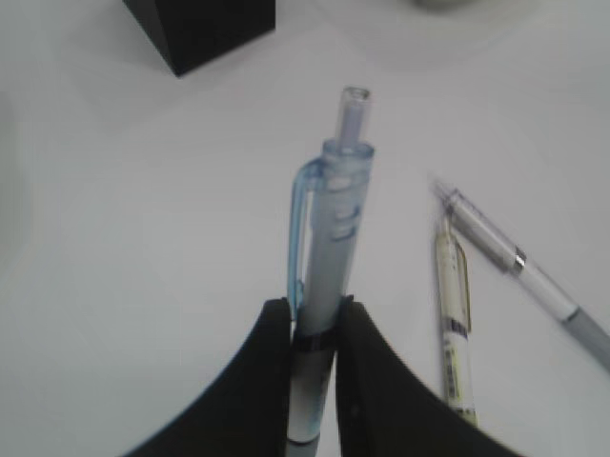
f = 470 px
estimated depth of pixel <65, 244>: 240mm
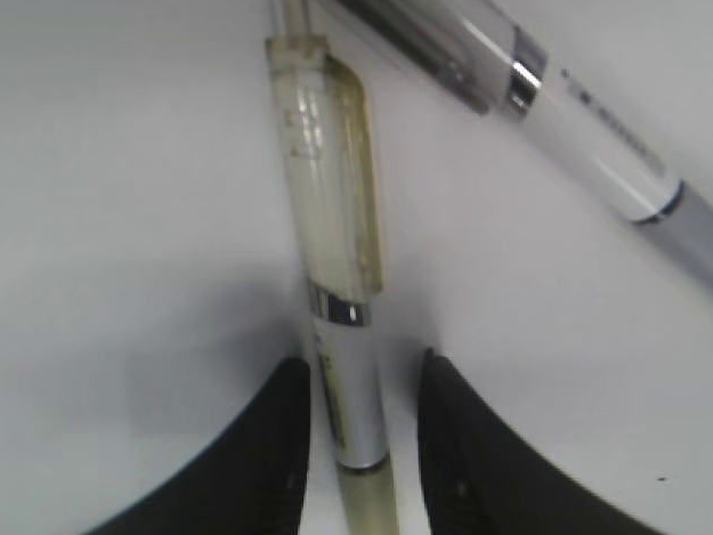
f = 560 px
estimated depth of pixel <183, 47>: 96mm
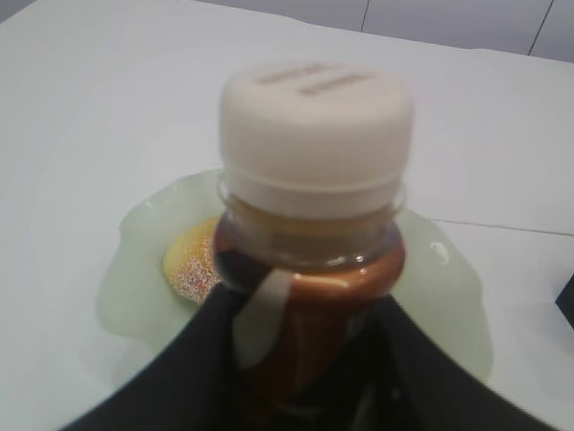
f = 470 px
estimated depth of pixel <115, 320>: 235mm
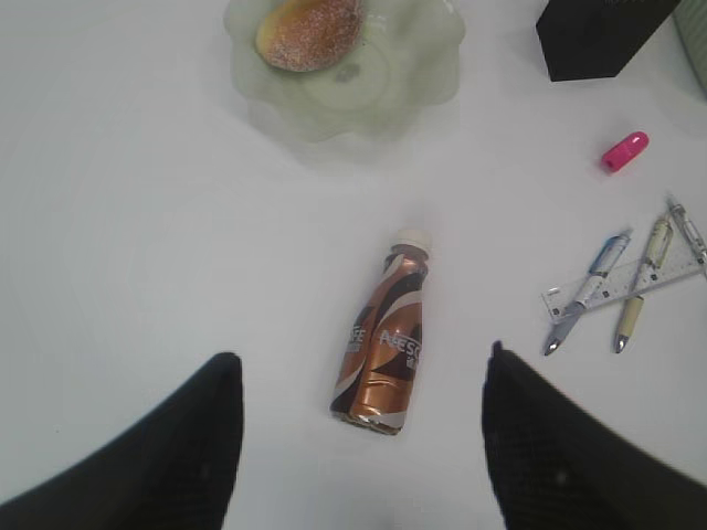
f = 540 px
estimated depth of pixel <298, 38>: 488mm
